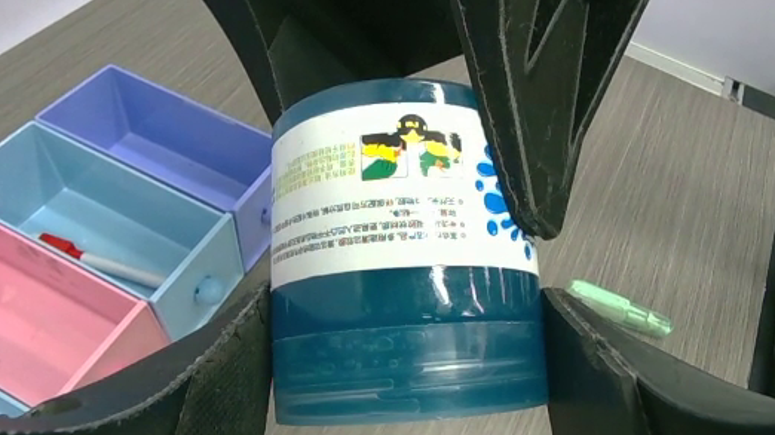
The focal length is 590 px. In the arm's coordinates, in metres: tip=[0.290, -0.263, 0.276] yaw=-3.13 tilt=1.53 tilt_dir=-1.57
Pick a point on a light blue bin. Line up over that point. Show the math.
Light blue bin: pixel (39, 181)
Spot straight below the gripper: (415, 297)
Offset right in the image ≈ -0.259 m
Offset up in the image ≈ 0.212 m
Image right, in the arm's axes = (cos(yaw), sin(yaw)) = (cos(-3.13), sin(-3.13)) = (-1.000, -0.012)
Image up, in the arm's axes = (-sin(yaw), cos(yaw)) = (0.012, -1.000)
Move = offset right × image right + offset up × image up = -0.259 × (-1.000, -0.012) + 0.212 × (0.012, -1.000) = (0.262, -0.209) m
New position = tip + move = (0.290, -0.263) + (0.262, -0.209) = (0.552, -0.472) m
Distance to move = √(0.262² + (-0.209)²) = 0.335 m
Lined up before moving (within 0.02 m)? 0.335 ≥ 0.02, so no
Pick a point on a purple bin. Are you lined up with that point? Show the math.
Purple bin: pixel (149, 126)
Spot straight below the gripper: (415, 297)
Offset right in the image ≈ -0.199 m
Offset up in the image ≈ 0.279 m
Image right, in the arm's axes = (cos(yaw), sin(yaw)) = (cos(-3.13), sin(-3.13)) = (-1.000, -0.012)
Image up, in the arm's axes = (-sin(yaw), cos(yaw)) = (0.012, -1.000)
Move = offset right × image right + offset up × image up = -0.199 × (-1.000, -0.012) + 0.279 × (0.012, -1.000) = (0.202, -0.277) m
New position = tip + move = (0.290, -0.263) + (0.202, -0.277) = (0.492, -0.540) m
Distance to move = √(0.202² + (-0.277)²) = 0.343 m
Lined up (within 0.02 m)? 0.343 ≥ 0.02, so no
